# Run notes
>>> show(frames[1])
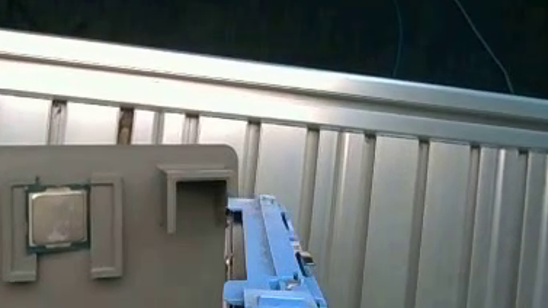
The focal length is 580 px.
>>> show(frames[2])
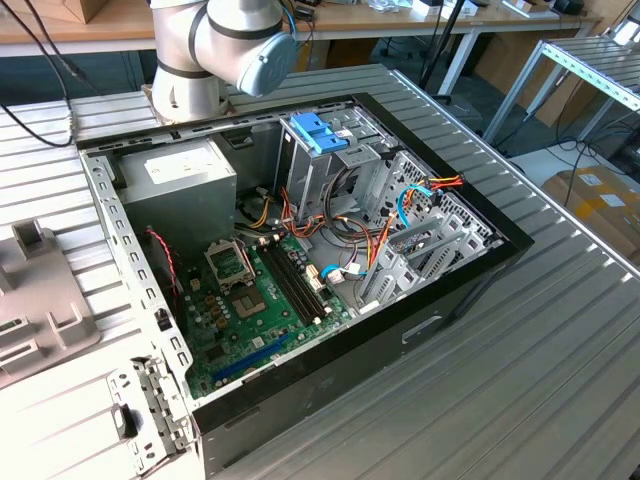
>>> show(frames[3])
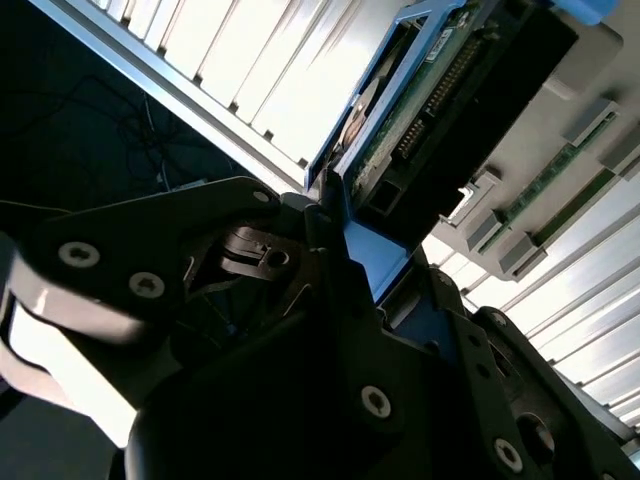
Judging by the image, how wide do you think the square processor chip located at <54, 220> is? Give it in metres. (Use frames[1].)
0.032 metres.
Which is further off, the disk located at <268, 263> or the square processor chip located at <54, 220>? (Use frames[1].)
The square processor chip.
